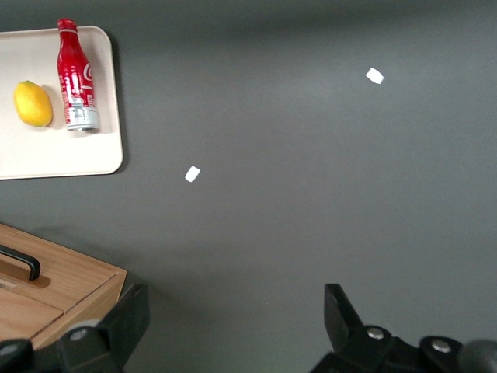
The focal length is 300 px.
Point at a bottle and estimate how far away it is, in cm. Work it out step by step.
Location: (75, 75)
Opposite edges: (65, 19), (84, 130)
Span in the image = sqrt((84 - 65)^2 + (130 - 19)^2) = 113 px
True span ≈ 18.9 cm
Depth = focal length * true span / span in the image = 300 * 18.9 / 113 = 50.2 cm
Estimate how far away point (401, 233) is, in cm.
56.7
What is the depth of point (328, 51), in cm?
53.3
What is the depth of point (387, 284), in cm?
58.0
